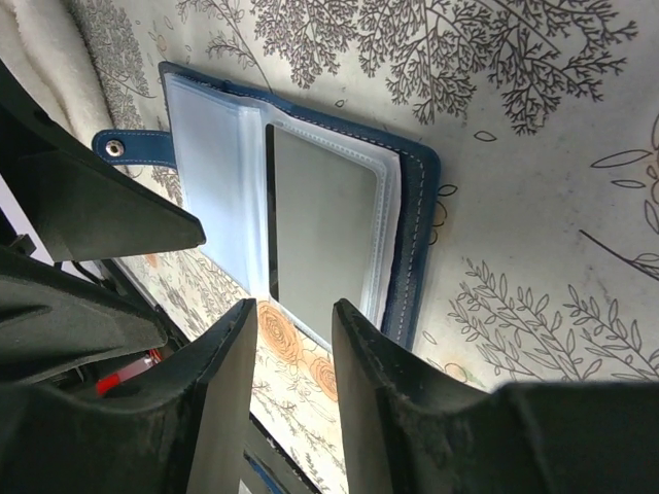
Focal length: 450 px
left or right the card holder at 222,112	Left.
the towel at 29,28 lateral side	Left.
